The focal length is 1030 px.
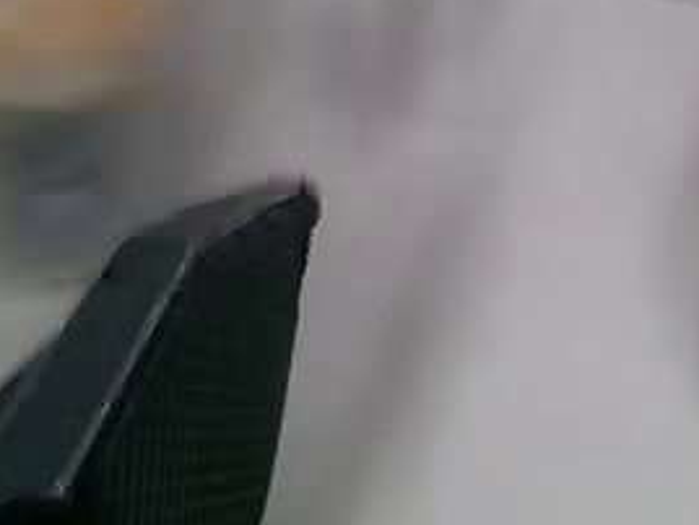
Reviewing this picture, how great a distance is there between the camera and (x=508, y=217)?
0.309 meters

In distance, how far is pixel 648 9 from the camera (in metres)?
0.367

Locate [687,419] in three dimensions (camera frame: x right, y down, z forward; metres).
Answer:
(0.094, 0.044, 0.279)

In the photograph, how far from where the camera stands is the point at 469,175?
1.030 ft

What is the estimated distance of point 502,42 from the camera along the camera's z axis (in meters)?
0.347

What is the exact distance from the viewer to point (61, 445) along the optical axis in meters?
0.063

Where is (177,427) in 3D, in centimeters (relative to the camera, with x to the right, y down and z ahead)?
(-1.1, 1.1, 7.2)

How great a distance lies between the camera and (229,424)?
81mm

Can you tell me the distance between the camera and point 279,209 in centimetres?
9.4

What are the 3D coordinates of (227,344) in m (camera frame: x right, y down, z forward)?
(-0.009, 0.006, 0.081)

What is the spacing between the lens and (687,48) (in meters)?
0.358

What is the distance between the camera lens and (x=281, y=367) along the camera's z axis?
0.311 feet
